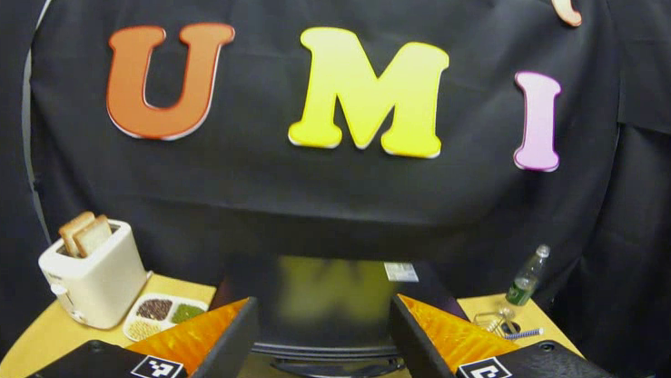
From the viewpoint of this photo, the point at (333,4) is 53.2 centimeters away.
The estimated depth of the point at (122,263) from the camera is 42.6 centimeters.
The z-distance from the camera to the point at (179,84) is 53.0 centimeters.
